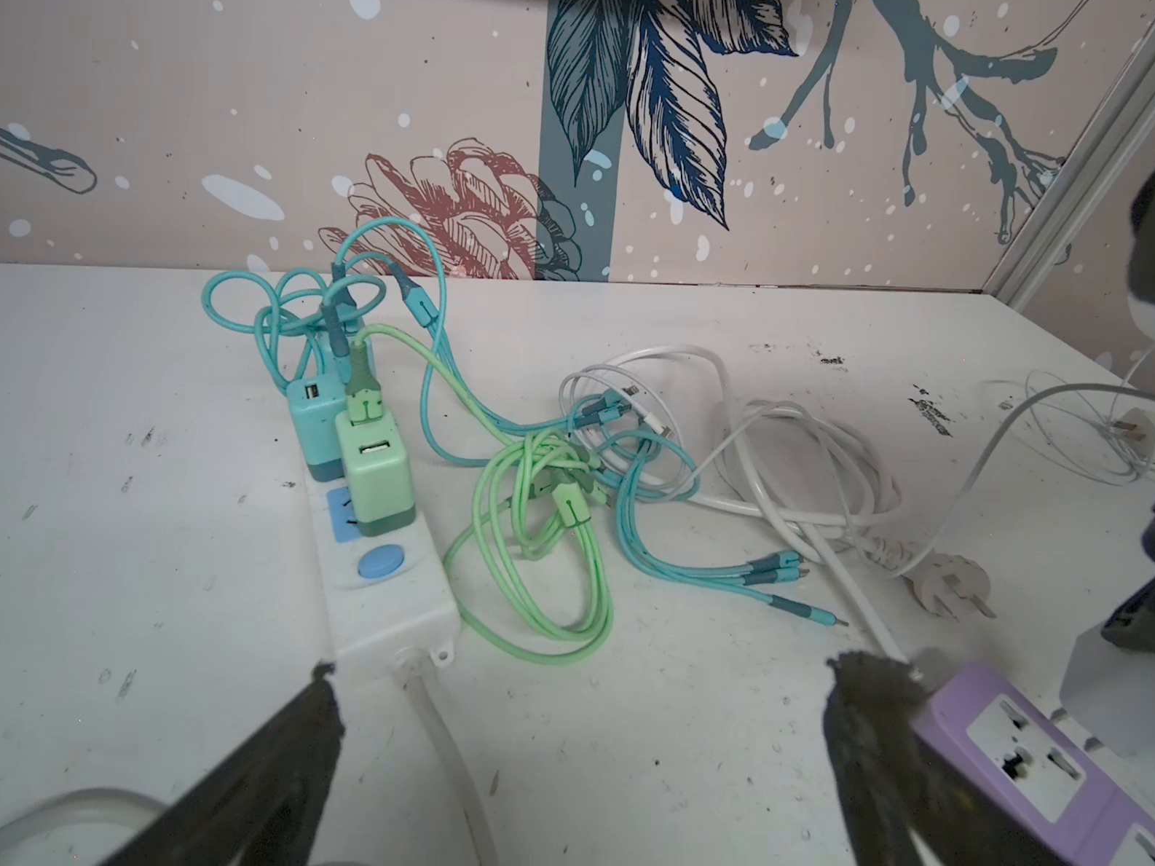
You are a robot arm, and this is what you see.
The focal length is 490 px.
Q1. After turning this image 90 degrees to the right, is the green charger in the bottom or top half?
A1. top

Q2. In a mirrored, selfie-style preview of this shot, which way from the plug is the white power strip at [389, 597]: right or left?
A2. right

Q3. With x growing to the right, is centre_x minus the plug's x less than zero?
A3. yes

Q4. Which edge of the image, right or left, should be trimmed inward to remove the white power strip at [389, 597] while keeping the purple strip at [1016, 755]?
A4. left

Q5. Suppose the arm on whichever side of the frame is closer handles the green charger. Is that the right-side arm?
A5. no

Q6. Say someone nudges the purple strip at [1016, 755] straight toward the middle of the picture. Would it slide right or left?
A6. left

